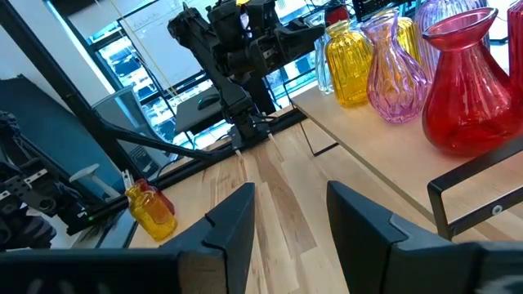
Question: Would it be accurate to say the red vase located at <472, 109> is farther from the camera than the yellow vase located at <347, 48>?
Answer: no

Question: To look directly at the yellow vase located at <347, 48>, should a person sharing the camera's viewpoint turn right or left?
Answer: right

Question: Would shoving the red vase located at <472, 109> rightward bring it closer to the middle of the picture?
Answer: no

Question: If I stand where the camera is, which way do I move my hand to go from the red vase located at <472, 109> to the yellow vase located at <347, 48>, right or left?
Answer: left

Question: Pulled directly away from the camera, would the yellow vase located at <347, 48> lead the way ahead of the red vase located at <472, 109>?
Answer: yes

